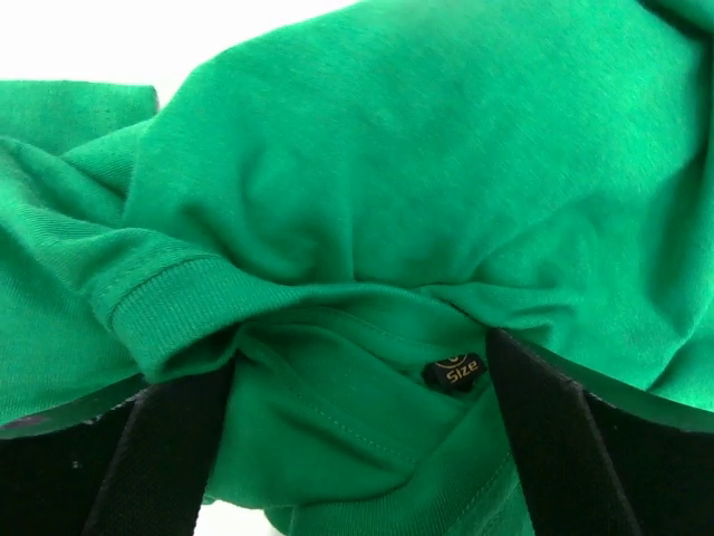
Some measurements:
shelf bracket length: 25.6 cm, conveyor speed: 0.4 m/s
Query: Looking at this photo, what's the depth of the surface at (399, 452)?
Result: about 12.6 cm
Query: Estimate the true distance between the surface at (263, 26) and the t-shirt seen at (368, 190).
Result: about 7.5 cm
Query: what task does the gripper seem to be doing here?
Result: handling or folding a garment
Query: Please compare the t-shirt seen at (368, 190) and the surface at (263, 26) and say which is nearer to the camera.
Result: the t-shirt seen at (368, 190)
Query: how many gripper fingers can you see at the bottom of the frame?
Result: There are two gripper fingers in view.
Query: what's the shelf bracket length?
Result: The shelf bracket is 25.6 cm long.
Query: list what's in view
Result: A crumpled green garment with a small black size tag, two dark gripper fingers, and a white surface.
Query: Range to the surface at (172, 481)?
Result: about 10.0 cm
